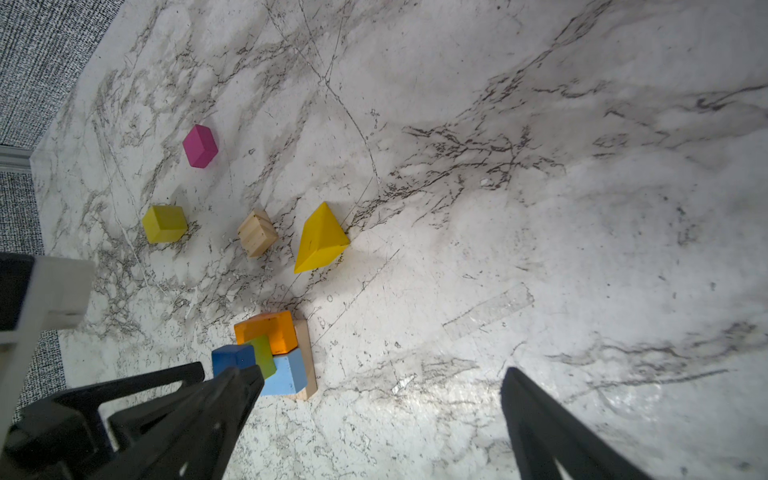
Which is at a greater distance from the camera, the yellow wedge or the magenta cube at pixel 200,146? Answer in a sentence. The magenta cube is deeper.
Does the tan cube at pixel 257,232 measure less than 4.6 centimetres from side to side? Yes.
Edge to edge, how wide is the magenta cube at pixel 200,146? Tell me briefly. The magenta cube at pixel 200,146: about 3.3 centimetres.
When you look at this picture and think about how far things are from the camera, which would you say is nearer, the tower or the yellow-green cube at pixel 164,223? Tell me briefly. Going with the tower.
